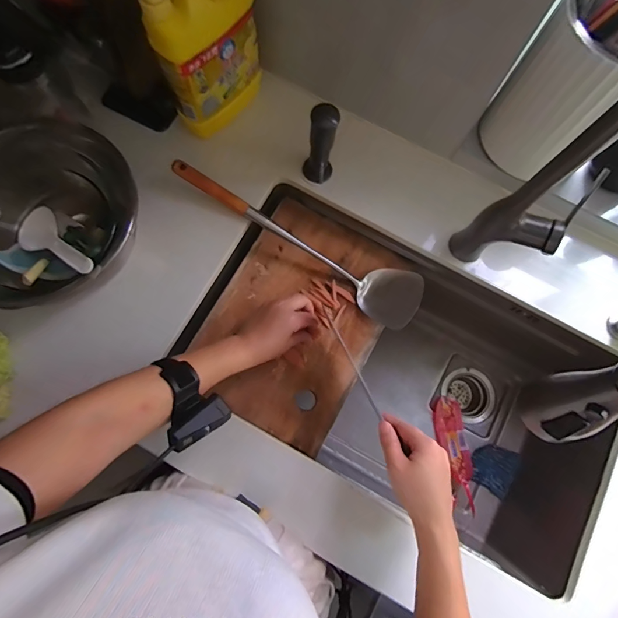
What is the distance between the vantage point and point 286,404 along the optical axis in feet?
1.869

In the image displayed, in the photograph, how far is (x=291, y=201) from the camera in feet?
2.113

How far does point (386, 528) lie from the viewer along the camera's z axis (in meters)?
0.492

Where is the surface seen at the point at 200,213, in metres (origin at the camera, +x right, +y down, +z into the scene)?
(-0.173, -0.153, 0.610)

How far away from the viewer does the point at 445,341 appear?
749mm

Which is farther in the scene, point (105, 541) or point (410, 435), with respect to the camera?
point (410, 435)

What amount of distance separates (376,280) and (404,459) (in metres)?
0.272

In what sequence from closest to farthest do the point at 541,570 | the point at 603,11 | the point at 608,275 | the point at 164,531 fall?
the point at 164,531, the point at 603,11, the point at 541,570, the point at 608,275

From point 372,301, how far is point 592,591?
47.7 centimetres

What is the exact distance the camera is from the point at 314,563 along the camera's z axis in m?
0.470

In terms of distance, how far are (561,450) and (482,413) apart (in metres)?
0.152

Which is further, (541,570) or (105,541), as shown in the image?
(541,570)

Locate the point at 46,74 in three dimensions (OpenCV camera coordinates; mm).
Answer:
(-314, -280, 456)

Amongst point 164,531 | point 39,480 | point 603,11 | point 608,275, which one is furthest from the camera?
point 608,275

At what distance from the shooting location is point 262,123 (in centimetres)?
62.4

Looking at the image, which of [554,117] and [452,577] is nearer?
[452,577]

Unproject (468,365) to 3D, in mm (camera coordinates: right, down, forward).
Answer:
(319, 114, 761)

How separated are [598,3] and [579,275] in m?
0.490

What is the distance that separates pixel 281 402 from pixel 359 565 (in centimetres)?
23.4

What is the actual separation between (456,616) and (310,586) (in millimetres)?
165

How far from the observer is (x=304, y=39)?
1.856 ft

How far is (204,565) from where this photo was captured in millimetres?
240

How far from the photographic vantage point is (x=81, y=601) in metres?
0.199
